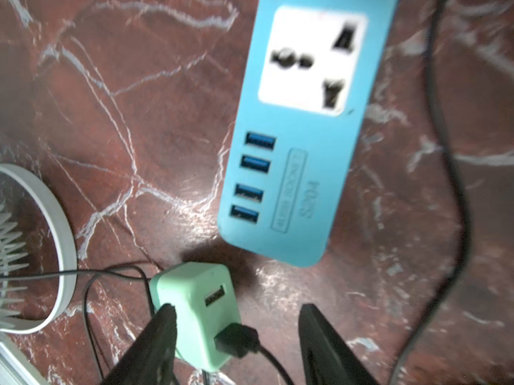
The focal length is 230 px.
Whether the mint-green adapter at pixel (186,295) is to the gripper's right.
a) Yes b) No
b
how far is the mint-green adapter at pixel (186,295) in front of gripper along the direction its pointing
1.0 cm
